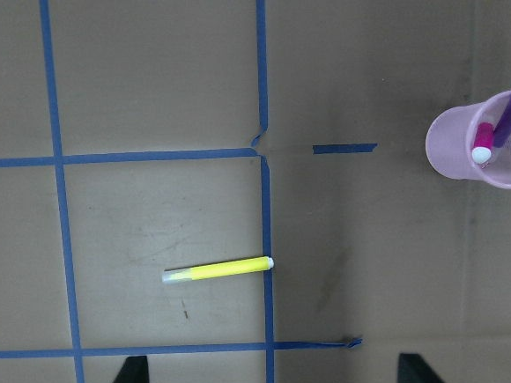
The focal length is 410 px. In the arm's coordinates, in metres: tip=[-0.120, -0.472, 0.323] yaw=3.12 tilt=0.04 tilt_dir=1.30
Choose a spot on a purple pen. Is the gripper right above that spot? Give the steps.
Purple pen: pixel (507, 121)
Going straight down, the gripper lands at: (256, 222)
Error right in the image ≈ 0.237 m
Error up in the image ≈ 0.108 m
Image right, in the arm's axes = (cos(yaw), sin(yaw)) = (cos(3.12), sin(3.12)) = (-1.000, 0.022)
Image up, in the arm's axes = (-sin(yaw), cos(yaw)) = (-0.022, -1.000)
Move = error right * image right + error up * image up = 0.237 * (-1.000, 0.022) + 0.108 * (-0.022, -1.000) = (-0.239, -0.103) m
New position = tip + move = (-0.120, -0.472) + (-0.239, -0.103) = (-0.359, -0.575) m
Distance to move = sqrt((-0.239)^2 + (-0.103)^2) = 0.260 m
Lined up (within 0.02 m)? 0.260 >= 0.02, so no
